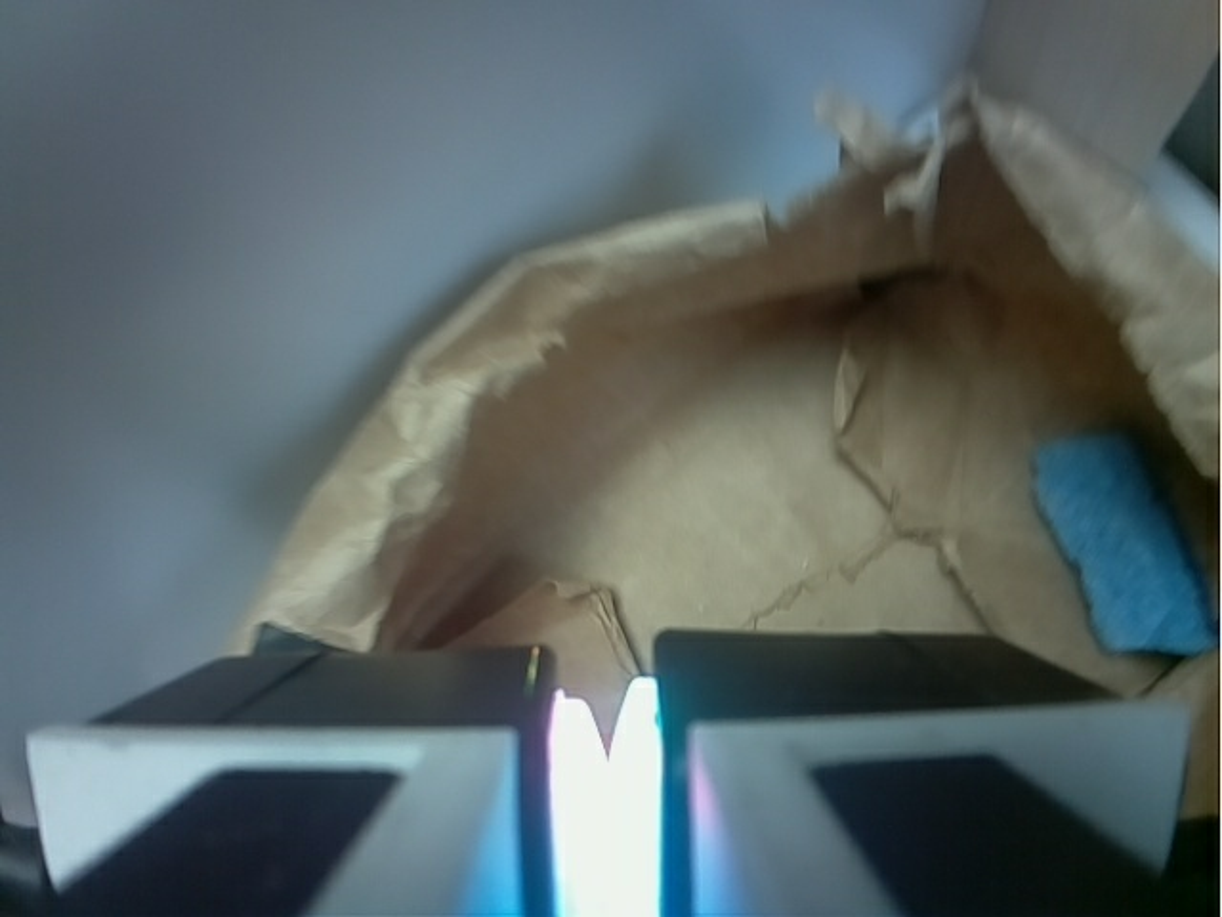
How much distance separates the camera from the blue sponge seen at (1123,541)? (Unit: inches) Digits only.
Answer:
7.3
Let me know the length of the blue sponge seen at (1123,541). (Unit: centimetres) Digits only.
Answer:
7.3
